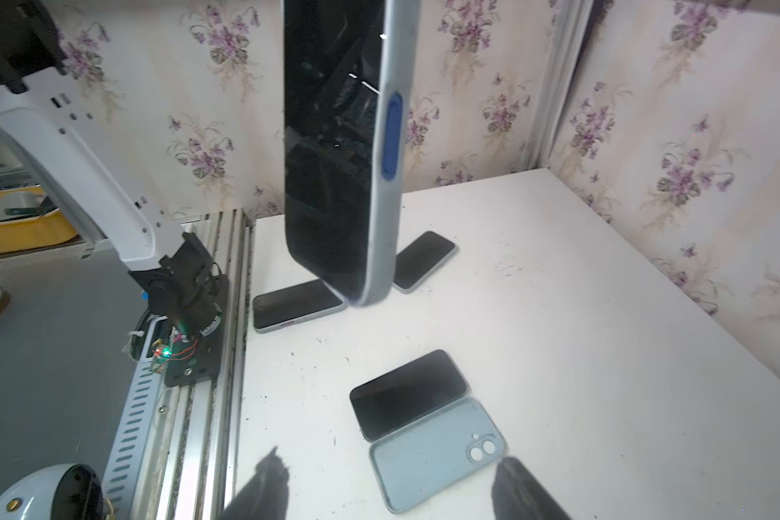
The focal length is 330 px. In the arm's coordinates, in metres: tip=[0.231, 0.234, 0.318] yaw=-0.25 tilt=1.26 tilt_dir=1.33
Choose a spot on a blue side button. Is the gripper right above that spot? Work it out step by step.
Blue side button: at (391, 133)
Where the gripper would land: below the image
Offset right in the image ≈ 0.005 m
Offset up in the image ≈ 0.066 m
Image right, in the arm's axes = (cos(yaw), sin(yaw)) = (cos(-0.25), sin(-0.25)) = (0.969, -0.247)
Image up, in the arm's axes = (-sin(yaw), cos(yaw)) = (0.247, 0.969)
Move = offset right × image right + offset up × image up = 0.005 × (0.969, -0.247) + 0.066 × (0.247, 0.969) = (0.021, 0.063) m
Goal = tip + move = (0.231, 0.234) + (0.021, 0.063) = (0.252, 0.297) m
Distance to move = √(0.021² + 0.063²) = 0.066 m
Lined up (within 0.02 m)? 0.066 ≥ 0.02, so no
